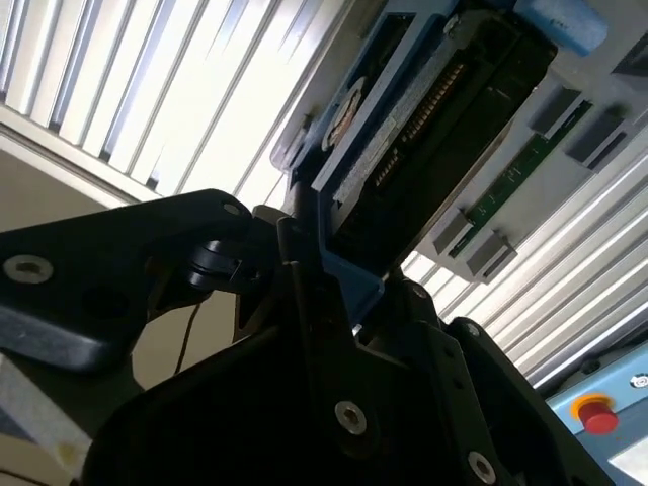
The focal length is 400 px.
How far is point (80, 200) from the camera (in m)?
0.330
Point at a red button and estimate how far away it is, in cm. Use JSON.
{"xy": [599, 420], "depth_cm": 36.0}
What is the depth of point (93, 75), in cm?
28.2
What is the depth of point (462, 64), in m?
0.105
